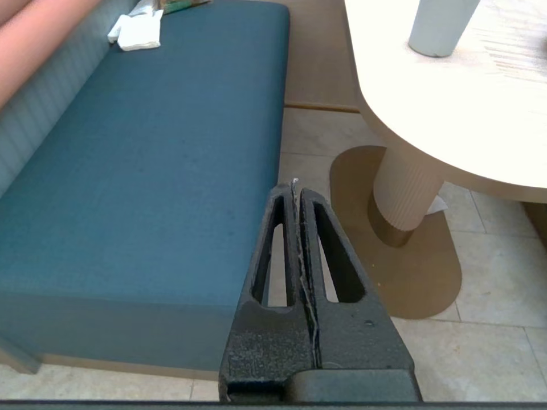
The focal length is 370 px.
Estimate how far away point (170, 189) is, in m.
0.733
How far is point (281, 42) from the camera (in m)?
1.182
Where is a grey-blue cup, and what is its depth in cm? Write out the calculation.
Pixel: (432, 19)
Endpoints: (415, 17), (463, 31)
Apparent span = √((463 − 415)² + (31 − 17)²) = 50 px
Physical span ≈ 6.1 cm
Distance = focal length × physical span ÷ apparent span = 370 × 6.1 ÷ 50 = 45.1 cm
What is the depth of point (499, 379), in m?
1.004
